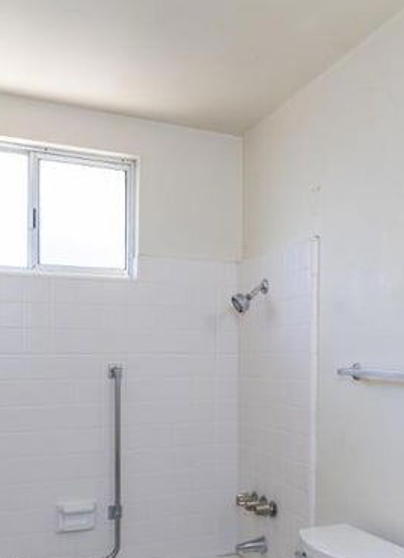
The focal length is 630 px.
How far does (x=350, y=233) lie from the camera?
2.32 meters

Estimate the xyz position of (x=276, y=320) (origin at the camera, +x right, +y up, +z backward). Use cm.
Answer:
(34, -19, -284)

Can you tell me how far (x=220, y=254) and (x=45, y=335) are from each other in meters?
0.95

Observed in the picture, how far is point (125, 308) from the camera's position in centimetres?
312

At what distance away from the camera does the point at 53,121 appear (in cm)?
315

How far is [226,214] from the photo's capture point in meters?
3.37

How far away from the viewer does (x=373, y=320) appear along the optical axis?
212 cm

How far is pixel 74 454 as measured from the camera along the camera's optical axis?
9.60 ft

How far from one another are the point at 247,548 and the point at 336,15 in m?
2.17

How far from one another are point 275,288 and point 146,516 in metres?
1.26

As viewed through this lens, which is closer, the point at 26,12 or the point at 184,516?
the point at 26,12

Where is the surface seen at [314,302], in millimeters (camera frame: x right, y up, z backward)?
(450, -99, -2520)

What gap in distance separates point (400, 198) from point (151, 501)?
6.11ft

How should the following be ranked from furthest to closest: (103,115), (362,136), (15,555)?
(103,115)
(15,555)
(362,136)

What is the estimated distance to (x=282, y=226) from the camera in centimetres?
289

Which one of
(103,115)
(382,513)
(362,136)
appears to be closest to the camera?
(382,513)

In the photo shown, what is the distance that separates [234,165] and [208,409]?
4.08 ft

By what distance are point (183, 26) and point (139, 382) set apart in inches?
59.6

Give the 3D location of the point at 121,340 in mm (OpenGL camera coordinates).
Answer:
(-374, -307, -3093)

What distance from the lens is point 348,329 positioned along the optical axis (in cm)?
226

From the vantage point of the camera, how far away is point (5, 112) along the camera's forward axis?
3082 millimetres

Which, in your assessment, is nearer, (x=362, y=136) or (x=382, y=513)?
(x=382, y=513)
